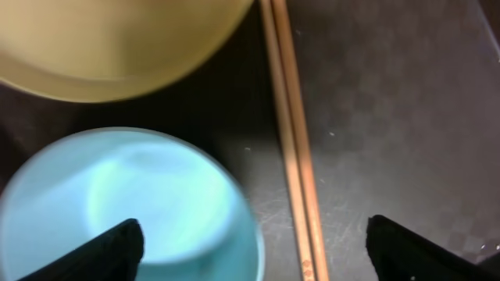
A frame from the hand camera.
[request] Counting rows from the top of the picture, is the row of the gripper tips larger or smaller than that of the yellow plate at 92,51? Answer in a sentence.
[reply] The row number is larger for the gripper tips.
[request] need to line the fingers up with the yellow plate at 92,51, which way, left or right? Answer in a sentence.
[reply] For alignment with the yellow plate at 92,51, the direction of travel is left.
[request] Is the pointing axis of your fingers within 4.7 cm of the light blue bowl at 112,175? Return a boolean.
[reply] false
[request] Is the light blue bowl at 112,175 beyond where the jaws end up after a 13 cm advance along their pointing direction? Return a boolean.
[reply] false
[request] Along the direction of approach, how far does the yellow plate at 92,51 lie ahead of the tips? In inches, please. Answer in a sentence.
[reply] Counting only the direction the gripper points, the yellow plate at 92,51 is ahead of the jaw tips by 2.9 in.
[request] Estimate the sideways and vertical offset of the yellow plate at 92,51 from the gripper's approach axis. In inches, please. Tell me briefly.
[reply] It's 3.4 in to the left and 2.2 in up.
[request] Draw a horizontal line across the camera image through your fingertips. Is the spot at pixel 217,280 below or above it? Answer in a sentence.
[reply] The spot at pixel 217,280 appears below the fingertips in the camera image.
